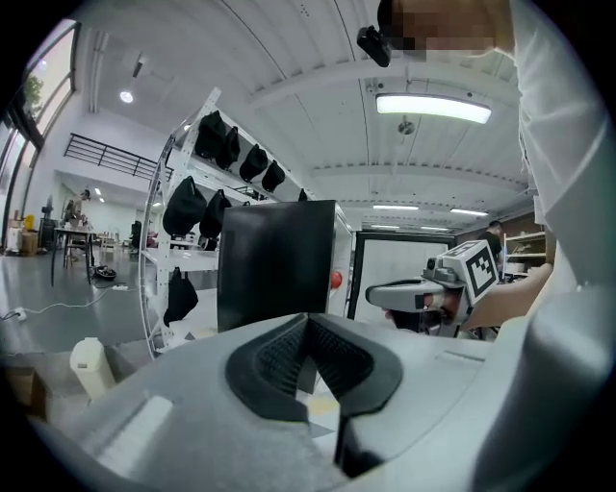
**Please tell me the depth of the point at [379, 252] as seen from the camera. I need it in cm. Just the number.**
58.1

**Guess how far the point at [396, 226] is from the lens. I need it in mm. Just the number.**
5221

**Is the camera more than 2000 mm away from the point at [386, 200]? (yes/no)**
yes

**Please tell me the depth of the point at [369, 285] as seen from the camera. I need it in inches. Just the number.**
23.2

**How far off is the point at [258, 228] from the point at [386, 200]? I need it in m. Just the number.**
4.875

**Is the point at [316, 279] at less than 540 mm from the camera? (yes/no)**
yes

